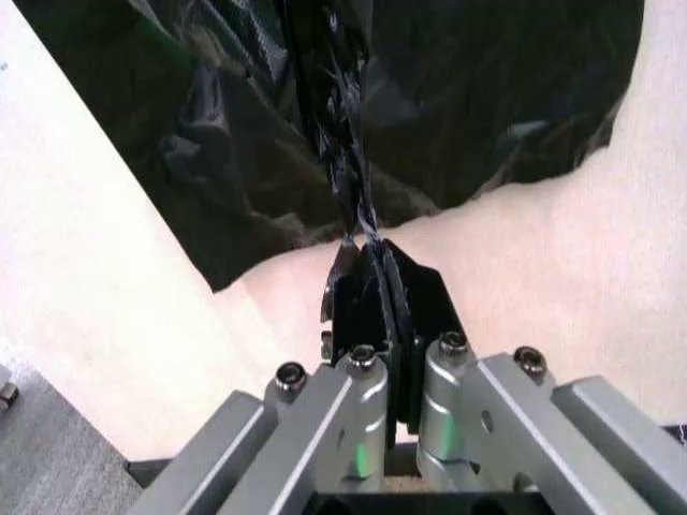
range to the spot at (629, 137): 0.217 m.
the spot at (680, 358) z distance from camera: 0.292 m.
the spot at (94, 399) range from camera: 0.513 m.
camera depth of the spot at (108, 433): 0.561 m.
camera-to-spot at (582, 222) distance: 0.250 m.
